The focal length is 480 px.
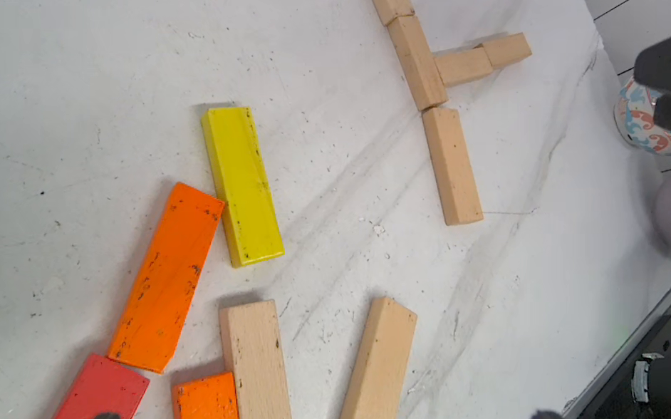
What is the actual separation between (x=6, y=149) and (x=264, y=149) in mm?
142

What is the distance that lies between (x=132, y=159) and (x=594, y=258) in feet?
1.437

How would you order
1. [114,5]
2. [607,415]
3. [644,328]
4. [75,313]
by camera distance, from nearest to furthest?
[75,313] < [114,5] < [607,415] < [644,328]

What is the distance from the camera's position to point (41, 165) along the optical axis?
235mm

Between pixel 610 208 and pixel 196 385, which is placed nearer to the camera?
pixel 196 385

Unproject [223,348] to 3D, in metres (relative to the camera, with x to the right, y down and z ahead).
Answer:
(-0.061, 0.069, 0.264)

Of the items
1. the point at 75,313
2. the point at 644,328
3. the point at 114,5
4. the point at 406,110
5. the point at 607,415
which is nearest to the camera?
the point at 75,313

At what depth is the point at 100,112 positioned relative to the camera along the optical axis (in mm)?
255

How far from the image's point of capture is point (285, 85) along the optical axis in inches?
12.92

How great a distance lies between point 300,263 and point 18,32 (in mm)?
199

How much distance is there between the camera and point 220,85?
0.984 feet

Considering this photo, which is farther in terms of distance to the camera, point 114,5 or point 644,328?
point 644,328

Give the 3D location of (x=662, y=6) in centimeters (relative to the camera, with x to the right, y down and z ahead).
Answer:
(42.7, -25.1, 62.8)

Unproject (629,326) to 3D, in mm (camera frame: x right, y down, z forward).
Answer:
(287, 104, 500)

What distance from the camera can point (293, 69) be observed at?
335mm

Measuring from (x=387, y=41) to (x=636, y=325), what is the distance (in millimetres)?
367

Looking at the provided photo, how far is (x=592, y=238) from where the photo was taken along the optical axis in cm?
49.9

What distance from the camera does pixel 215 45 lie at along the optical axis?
304 millimetres

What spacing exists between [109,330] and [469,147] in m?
0.315

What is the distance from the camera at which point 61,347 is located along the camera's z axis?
0.226 m

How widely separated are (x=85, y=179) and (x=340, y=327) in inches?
6.75

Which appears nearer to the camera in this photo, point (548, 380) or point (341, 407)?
point (341, 407)

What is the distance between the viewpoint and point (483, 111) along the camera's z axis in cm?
44.7
